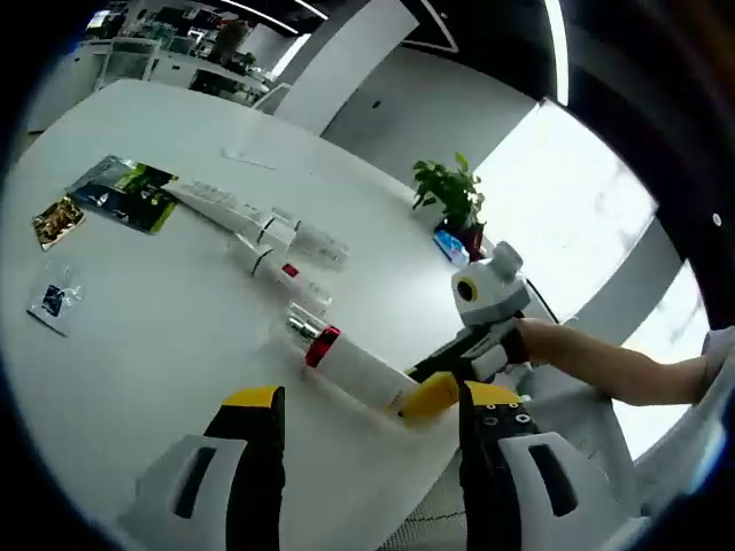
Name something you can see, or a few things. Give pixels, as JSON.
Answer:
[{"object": "white tabletop", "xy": [138, 344]}]

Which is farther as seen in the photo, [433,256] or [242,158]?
[433,256]

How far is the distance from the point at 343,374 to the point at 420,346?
0.191 meters

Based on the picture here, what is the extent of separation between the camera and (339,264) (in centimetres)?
35.2

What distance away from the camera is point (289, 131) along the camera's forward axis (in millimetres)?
758

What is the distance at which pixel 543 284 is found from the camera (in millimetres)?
1972

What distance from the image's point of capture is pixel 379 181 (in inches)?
42.24

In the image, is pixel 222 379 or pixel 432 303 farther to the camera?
pixel 432 303

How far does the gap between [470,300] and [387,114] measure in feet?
10.717

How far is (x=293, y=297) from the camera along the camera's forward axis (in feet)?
0.788

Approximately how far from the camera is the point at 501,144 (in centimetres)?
206.8

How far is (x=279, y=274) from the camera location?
220 mm

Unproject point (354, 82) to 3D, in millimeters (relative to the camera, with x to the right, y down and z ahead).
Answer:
(-221, -2318, 2221)

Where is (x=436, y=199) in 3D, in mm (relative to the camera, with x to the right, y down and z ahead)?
(271, -325, 968)

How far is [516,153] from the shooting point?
1999 millimetres

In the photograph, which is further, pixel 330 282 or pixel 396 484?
pixel 330 282

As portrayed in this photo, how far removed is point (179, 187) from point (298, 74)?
270.4cm

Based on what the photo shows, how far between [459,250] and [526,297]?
26.08 inches
